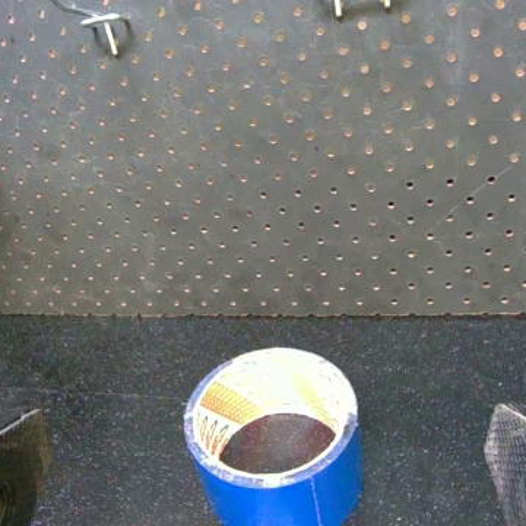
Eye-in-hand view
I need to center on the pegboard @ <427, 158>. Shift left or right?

right

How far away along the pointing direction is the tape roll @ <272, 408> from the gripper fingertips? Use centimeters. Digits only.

15.0

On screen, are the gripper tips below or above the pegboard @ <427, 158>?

below

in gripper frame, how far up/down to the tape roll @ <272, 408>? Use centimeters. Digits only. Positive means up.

-14.7

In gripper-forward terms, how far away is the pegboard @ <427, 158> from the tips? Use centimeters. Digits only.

23.6

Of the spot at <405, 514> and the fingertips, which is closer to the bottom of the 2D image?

the spot at <405, 514>

